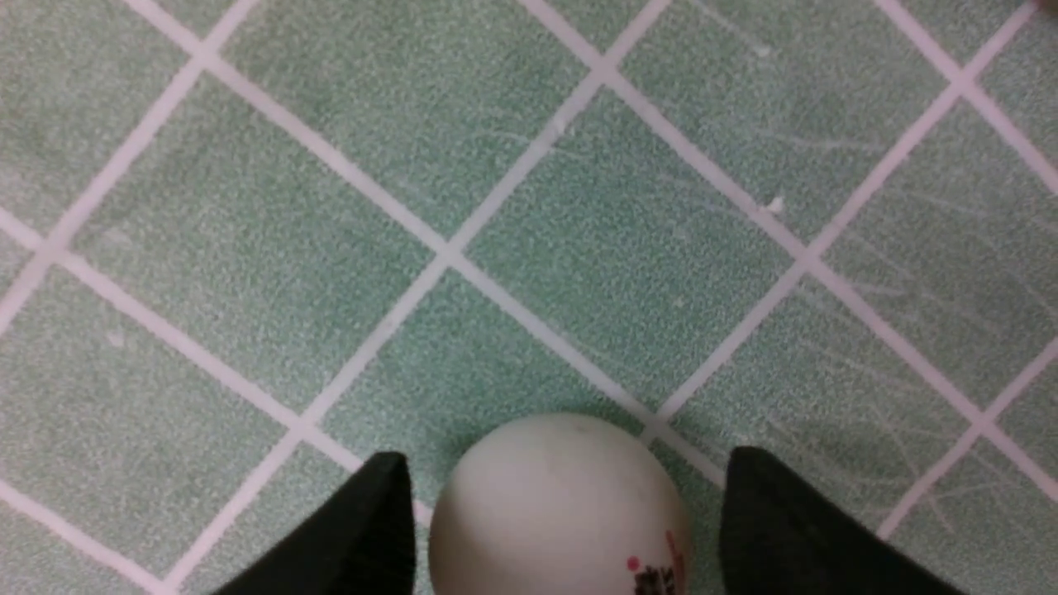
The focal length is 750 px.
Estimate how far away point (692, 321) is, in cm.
13.5
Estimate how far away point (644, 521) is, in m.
0.106
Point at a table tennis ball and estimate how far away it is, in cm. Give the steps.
Pixel: (559, 513)
Opposite edges: (436, 504), (683, 504)
Apparent size = 683 - 436 = 247 px
Actual size ≈ 3.7 cm
Distance from the camera = focal length · actual size / apparent size = 750 · 3.7 / 247 = 11.2 cm
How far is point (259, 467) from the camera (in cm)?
13.3
